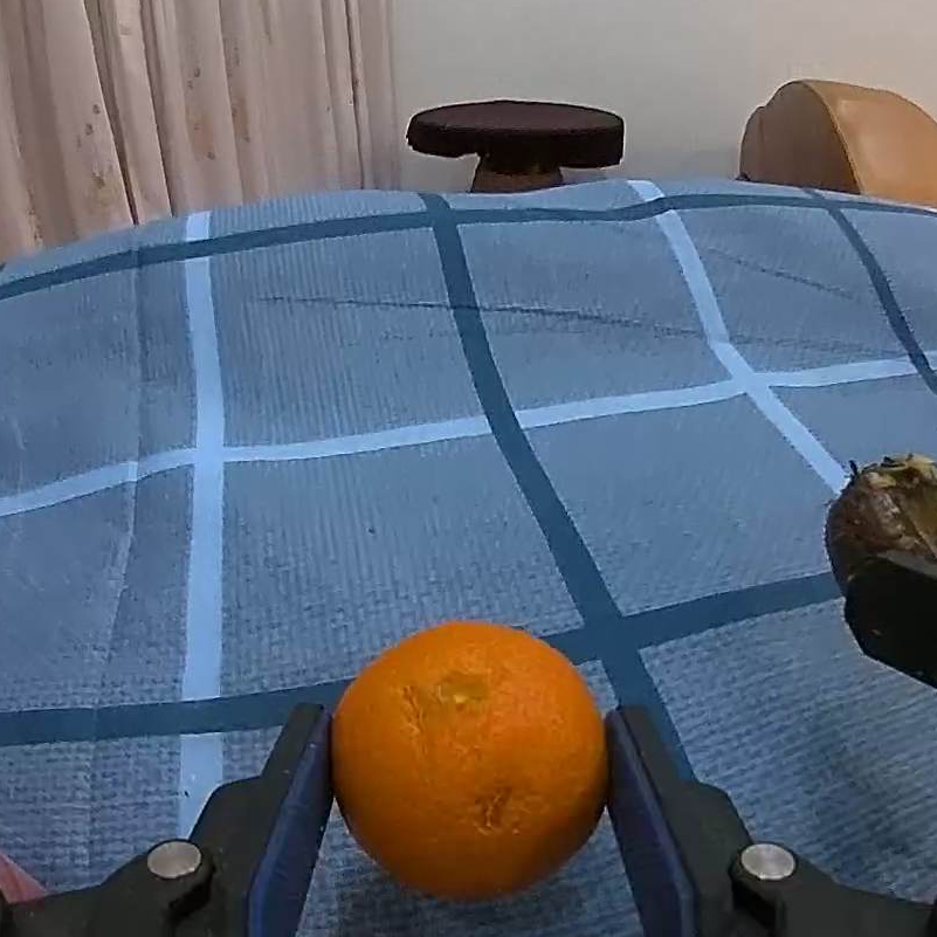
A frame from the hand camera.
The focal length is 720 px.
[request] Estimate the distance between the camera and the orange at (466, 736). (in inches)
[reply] 4.0
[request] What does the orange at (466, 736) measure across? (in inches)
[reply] 1.7
